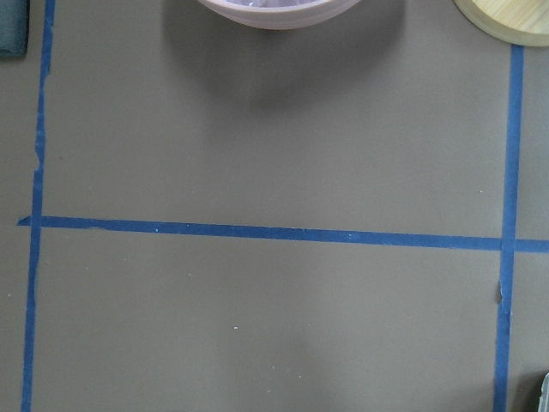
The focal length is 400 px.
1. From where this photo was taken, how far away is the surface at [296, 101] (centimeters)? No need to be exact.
33 cm.
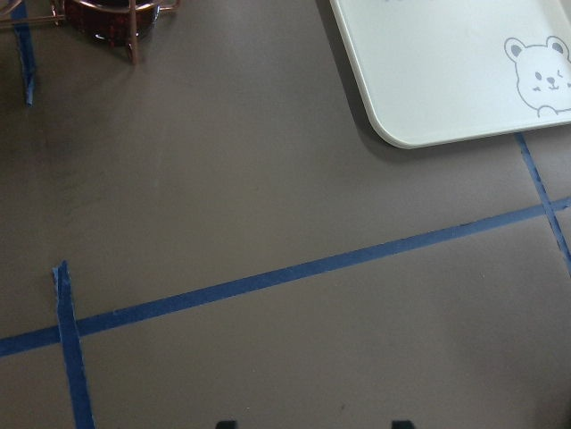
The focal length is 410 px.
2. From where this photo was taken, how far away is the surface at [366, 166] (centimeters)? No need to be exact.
33 cm.
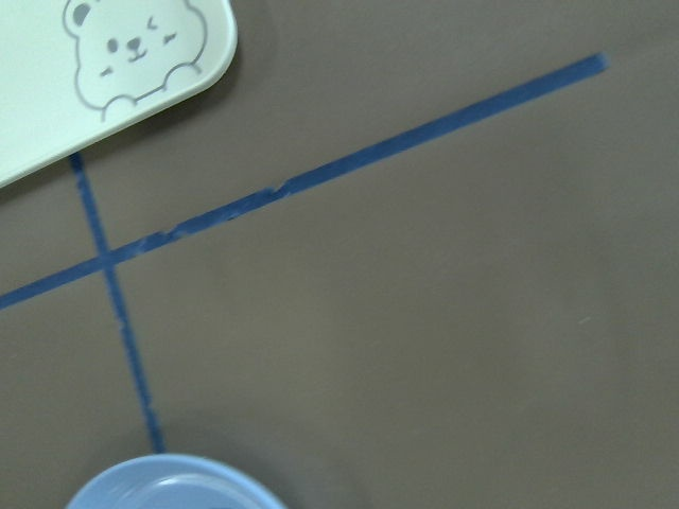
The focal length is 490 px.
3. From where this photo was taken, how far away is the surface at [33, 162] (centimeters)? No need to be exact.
34 cm.
